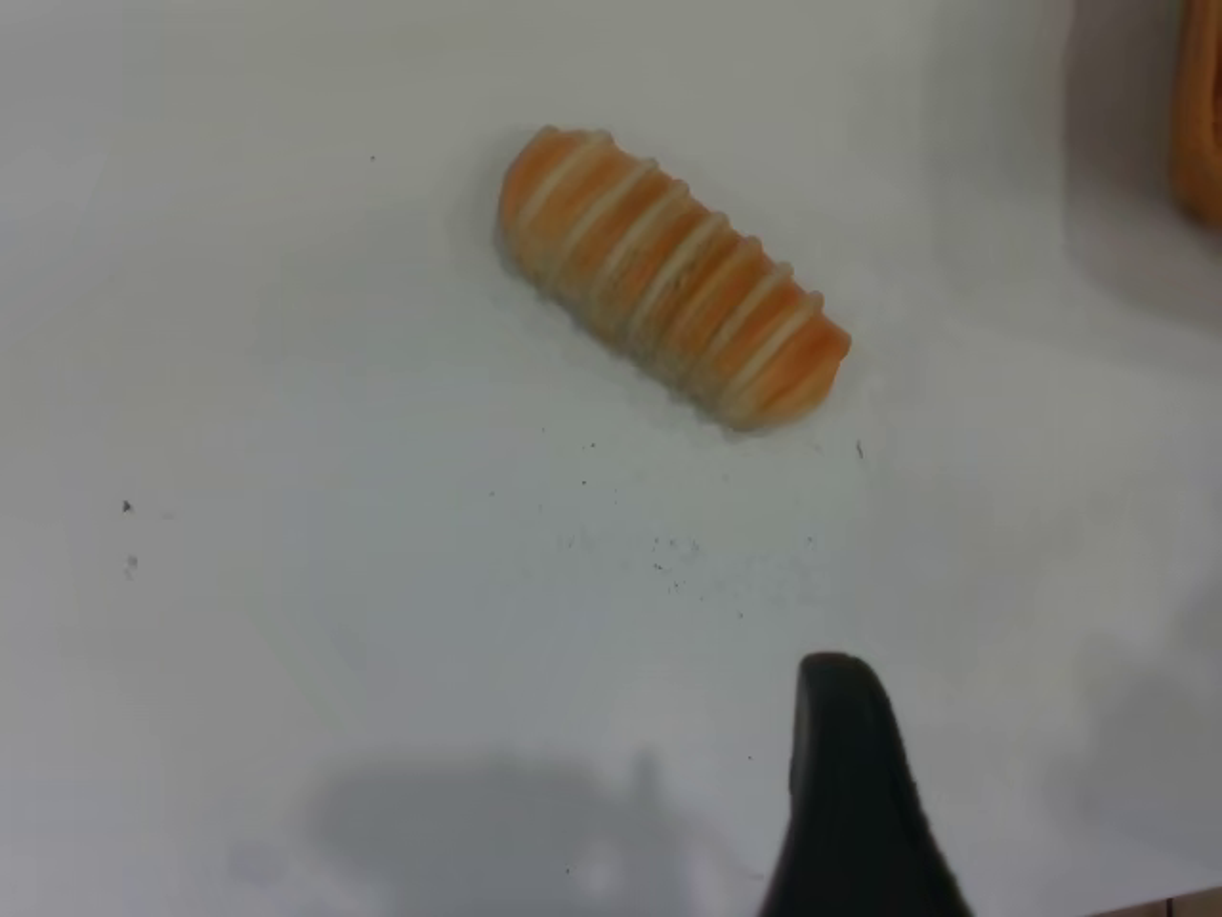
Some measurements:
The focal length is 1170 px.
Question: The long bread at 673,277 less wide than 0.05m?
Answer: no

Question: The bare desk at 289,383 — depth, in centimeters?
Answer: About 43.6cm.

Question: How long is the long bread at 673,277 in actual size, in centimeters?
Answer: It comes to about 14.4cm.

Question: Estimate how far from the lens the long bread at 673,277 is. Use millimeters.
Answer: The camera is 416mm from the long bread at 673,277.

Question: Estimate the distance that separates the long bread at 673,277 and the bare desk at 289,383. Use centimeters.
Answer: Around 14.8cm, point to point.

